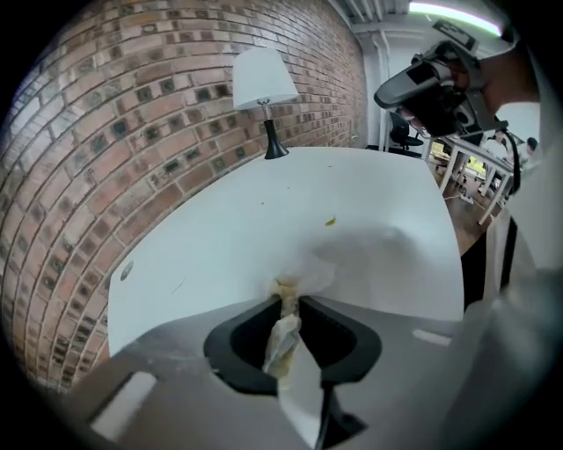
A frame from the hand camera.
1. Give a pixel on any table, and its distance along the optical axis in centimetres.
(220,228), 21.7 cm
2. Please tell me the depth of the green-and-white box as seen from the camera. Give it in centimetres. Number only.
Green-and-white box not found.
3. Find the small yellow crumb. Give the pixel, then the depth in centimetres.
(332,221), 17.4 cm
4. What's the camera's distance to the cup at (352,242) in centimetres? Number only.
Not in view.
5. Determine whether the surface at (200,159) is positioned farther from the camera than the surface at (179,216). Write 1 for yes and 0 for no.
1
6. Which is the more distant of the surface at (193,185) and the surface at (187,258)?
surface at (193,185)
